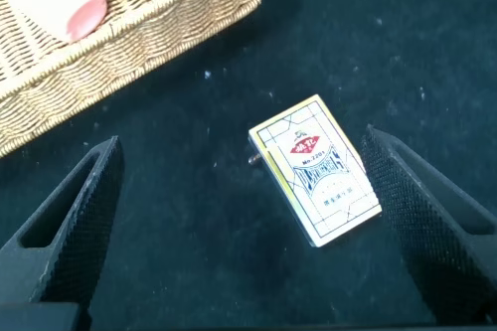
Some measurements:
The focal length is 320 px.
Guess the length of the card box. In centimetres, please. About 9.6 cm, I think.
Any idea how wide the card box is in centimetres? 6.1 cm wide.
